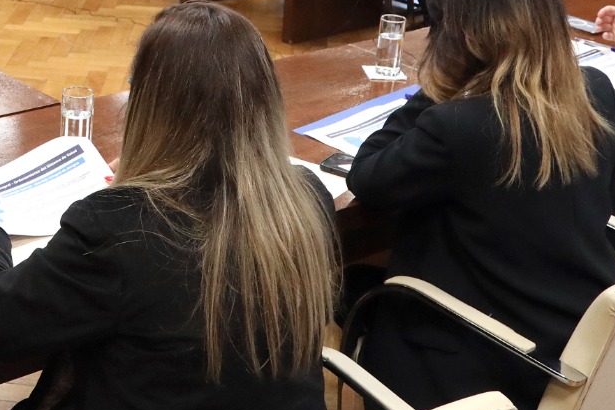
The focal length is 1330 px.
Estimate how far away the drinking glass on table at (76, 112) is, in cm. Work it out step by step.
Edges: (77, 85), (77, 136)
Real size ≈ 10.0 cm
Size in the image = 136 − 85 = 51 px
Distance = focal length × real size / size in the image = 1330 × 10.0 / 51 = 260.8 cm
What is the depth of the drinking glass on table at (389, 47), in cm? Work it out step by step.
Edges: (395, 13), (388, 79)
Real size ≈ 15.6 cm
Size in the image = √((395 − 388)² + (79 − 13)²) = 66 px
Distance = focal length × real size / size in the image = 1330 × 15.6 / 66 = 314.4 cm
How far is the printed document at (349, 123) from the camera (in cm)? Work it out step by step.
Edges: (294, 132), (417, 85)
Real size ≈ 27.9 cm
Size in the image = √((417 − 294)² + (132 − 85)²) = 132 px
Distance = focal length × real size / size in the image = 1330 × 27.9 / 132 = 281.1 cm
